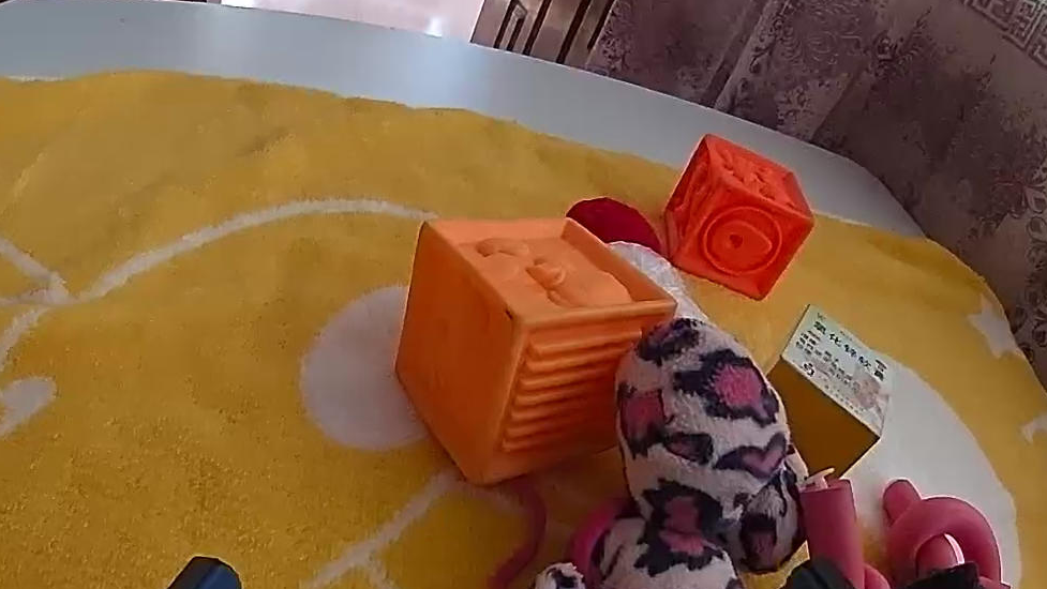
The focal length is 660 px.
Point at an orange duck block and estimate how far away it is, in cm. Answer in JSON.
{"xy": [522, 317], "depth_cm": 15.0}
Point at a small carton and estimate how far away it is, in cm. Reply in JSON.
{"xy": [832, 384], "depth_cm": 20.1}
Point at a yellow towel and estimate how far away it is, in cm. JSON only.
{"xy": [33, 346], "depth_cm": 16.4}
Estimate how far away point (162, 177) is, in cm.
23.2
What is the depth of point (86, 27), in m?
0.31
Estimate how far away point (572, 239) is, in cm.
19.9
